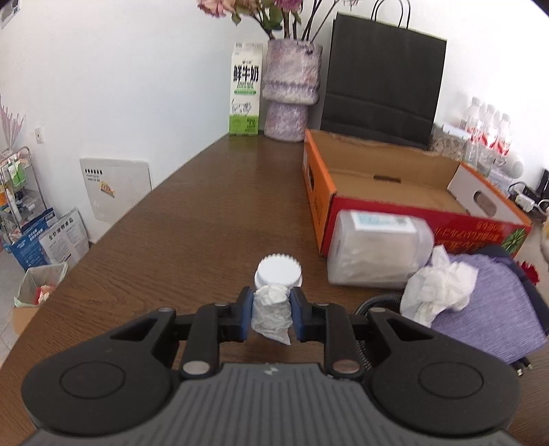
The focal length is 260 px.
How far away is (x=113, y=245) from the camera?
0.248 m

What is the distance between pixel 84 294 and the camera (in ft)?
0.620

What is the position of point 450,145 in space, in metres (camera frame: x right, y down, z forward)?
(0.423, -0.199, 0.478)

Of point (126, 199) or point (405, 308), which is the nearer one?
point (405, 308)

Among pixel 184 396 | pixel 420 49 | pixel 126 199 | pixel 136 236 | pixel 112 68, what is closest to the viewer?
pixel 184 396

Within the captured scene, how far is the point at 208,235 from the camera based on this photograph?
0.276 metres

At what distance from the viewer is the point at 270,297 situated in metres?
0.147

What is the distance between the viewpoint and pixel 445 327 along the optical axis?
0.498 ft

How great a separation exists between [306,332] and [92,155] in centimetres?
114.5

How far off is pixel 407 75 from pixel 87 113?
108.5 cm

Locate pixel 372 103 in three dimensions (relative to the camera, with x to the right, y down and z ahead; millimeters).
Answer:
(219, -277, 483)

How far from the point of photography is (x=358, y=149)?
15.78 inches

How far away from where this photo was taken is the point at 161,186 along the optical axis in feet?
1.184

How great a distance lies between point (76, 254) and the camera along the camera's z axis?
1077 millimetres

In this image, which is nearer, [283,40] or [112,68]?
[283,40]

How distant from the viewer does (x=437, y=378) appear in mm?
46

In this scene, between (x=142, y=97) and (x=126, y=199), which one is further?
(x=126, y=199)

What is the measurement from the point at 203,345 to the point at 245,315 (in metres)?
0.037

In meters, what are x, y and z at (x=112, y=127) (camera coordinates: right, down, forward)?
(-0.597, -0.381, 0.767)

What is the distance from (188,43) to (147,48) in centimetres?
15.4

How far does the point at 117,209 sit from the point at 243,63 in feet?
2.747

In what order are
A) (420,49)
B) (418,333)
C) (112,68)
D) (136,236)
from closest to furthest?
(418,333)
(136,236)
(420,49)
(112,68)
